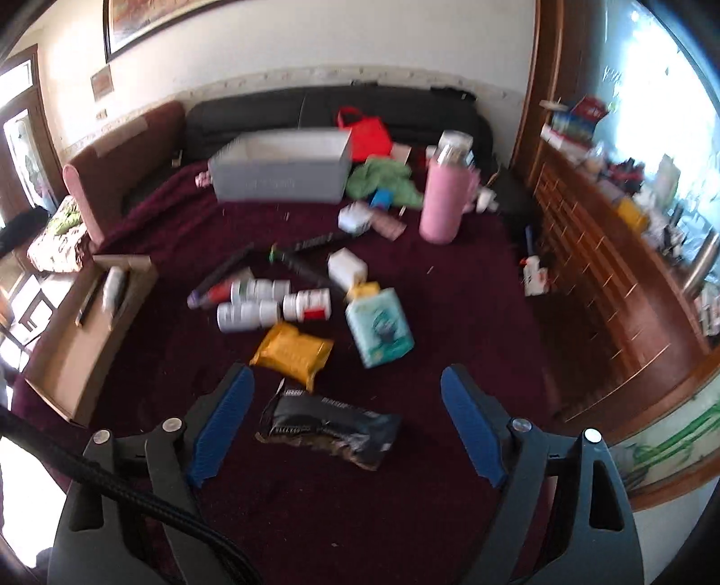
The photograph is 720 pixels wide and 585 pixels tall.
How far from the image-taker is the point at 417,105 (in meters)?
1.141

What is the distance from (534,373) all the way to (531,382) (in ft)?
0.048

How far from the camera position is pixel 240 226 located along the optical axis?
46.8cm

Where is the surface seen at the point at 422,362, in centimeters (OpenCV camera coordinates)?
(8.6, 7.5, 29.9)

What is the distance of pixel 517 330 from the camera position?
0.317 m

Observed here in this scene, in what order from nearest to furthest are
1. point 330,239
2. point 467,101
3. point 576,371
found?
point 330,239, point 576,371, point 467,101

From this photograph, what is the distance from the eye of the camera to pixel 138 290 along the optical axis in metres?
0.328

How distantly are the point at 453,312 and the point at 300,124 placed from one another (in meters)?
1.336

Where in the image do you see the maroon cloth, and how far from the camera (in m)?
(314, 509), 0.198 m

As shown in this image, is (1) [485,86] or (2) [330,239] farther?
(1) [485,86]

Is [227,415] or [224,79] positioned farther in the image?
[224,79]

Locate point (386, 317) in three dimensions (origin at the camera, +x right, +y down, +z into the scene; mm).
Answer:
(42, 22, 286)

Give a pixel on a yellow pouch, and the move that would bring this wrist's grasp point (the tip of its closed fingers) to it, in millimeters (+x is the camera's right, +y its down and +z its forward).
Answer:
[290, 353], offset (-59, 24, 152)

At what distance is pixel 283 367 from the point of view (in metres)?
0.275

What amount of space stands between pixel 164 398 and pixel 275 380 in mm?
143

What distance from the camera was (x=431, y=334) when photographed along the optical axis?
0.323m

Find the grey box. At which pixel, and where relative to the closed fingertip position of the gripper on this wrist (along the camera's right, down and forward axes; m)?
(281,173), offset (-0.119, -0.258, 0.333)

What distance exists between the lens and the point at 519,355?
295 millimetres

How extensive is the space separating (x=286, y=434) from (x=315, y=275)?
205 millimetres

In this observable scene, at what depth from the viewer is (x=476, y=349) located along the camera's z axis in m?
0.306

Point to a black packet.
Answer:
[328,430]
